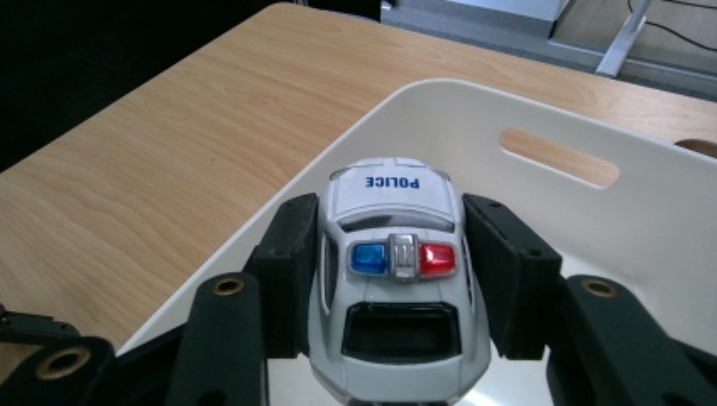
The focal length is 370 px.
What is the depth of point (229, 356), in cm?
5.2
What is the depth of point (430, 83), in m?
0.235
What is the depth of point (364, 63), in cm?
42.9
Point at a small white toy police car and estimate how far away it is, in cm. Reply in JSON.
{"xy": [399, 337], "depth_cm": 7.5}
